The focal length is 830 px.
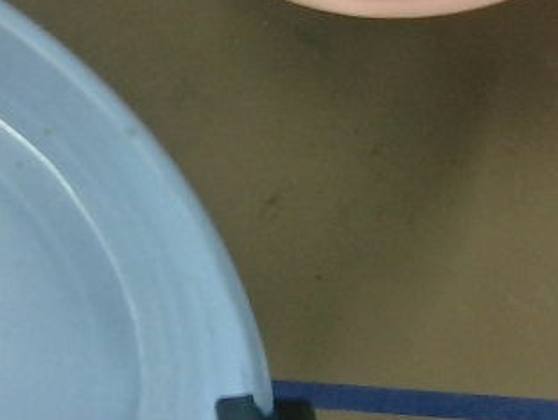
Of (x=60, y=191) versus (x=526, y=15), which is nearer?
(x=60, y=191)

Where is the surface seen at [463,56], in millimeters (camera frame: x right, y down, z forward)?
(50, -42, 230)

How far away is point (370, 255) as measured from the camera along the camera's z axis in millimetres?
253

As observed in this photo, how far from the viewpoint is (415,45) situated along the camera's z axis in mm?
228

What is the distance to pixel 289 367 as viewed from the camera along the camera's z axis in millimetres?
268

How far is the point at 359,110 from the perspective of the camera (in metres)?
0.234

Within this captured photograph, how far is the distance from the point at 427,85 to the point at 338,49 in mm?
27

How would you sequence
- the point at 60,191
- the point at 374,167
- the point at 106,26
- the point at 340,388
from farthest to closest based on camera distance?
the point at 340,388, the point at 374,167, the point at 106,26, the point at 60,191

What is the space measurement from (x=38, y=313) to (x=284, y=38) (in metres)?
0.100

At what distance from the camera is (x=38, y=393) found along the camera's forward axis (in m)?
0.180

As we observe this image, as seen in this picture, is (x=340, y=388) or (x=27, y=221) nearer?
(x=27, y=221)

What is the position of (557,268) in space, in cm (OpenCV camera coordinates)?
(8.2, 1.7, 25.8)

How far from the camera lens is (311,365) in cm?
26.8

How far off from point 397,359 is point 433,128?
0.076 metres

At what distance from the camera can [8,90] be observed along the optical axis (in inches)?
5.86

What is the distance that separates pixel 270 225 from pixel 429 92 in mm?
59

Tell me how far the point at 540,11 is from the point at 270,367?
13.2 centimetres

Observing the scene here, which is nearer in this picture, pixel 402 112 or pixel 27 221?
pixel 27 221

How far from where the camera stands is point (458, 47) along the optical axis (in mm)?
229

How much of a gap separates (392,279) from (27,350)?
119 millimetres

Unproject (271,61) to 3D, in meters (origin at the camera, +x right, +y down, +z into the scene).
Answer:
(-0.002, -0.041, 0.227)

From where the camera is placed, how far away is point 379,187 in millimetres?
244

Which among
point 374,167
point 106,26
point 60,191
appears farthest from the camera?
point 374,167
